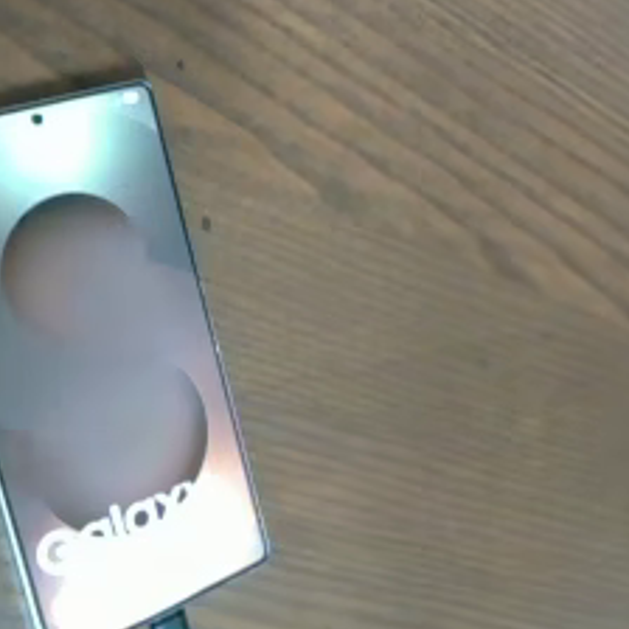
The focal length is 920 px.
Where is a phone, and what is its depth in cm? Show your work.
Location: (37, 175)
Opposite edges: (24, 105), (156, 616)
Size in pixels = √((156 − 24)² + (616 − 105)²) = 528 px
Real size ≈ 16.0 cm
Depth = focal length × real size ÷ size in pixels = 920 × 16.0 ÷ 528 = 27.9 cm
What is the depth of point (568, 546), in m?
0.384
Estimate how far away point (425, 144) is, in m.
0.357
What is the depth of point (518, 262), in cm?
37.8
